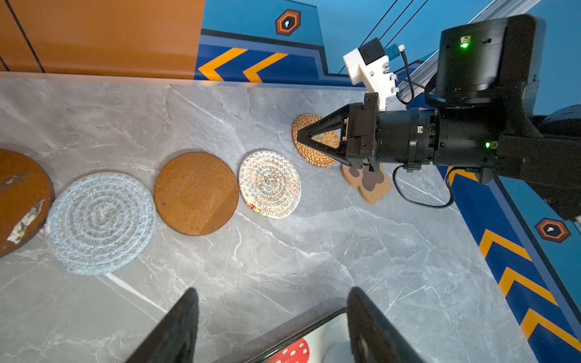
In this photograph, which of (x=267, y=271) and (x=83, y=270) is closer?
(x=83, y=270)

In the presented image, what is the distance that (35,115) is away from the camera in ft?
0.86

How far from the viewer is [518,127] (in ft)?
0.68

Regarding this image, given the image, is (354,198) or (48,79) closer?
(48,79)

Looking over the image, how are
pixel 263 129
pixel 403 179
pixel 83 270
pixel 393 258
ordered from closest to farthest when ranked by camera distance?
pixel 83 270
pixel 263 129
pixel 393 258
pixel 403 179

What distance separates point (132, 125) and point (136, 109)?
1.04 inches

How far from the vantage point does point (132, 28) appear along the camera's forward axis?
29.1 cm

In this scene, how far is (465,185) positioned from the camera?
0.64 meters

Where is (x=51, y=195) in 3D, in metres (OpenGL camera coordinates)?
(-0.260, -0.014, -0.240)

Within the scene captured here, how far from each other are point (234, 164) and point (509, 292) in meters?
0.69

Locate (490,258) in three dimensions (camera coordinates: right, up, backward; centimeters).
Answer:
(47.8, -17.1, -61.9)

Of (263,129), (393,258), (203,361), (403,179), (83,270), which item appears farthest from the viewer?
(403,179)

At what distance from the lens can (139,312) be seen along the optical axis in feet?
0.83

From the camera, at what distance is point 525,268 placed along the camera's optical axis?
0.57 m

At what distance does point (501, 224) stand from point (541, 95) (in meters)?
0.27

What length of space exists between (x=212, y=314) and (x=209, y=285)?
29 mm

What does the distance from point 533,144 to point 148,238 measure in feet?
1.22

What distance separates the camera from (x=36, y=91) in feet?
0.89

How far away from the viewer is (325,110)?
0.50 meters

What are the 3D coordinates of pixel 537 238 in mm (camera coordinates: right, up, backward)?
(517, -110, -545)

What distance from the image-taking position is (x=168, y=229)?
29.0 centimetres

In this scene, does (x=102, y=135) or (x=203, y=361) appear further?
(x=102, y=135)

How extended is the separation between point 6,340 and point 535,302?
86.9 cm
